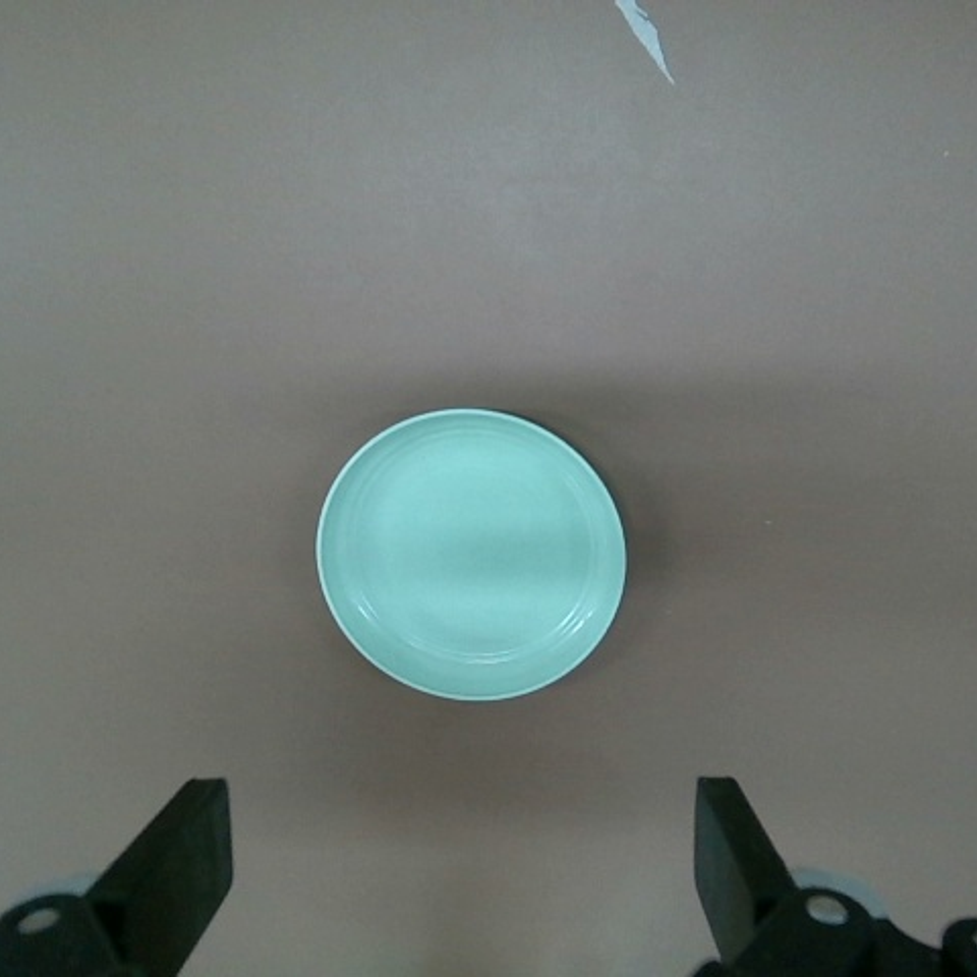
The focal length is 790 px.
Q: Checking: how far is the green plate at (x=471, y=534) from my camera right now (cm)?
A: 51.6
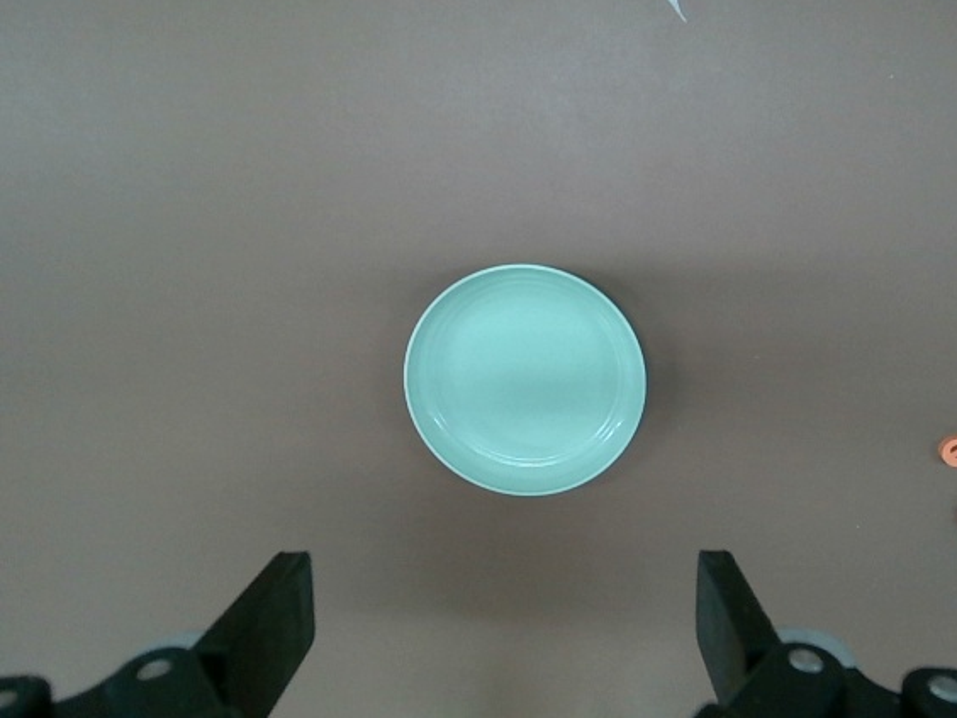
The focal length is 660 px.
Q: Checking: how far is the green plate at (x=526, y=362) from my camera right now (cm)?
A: 54.9
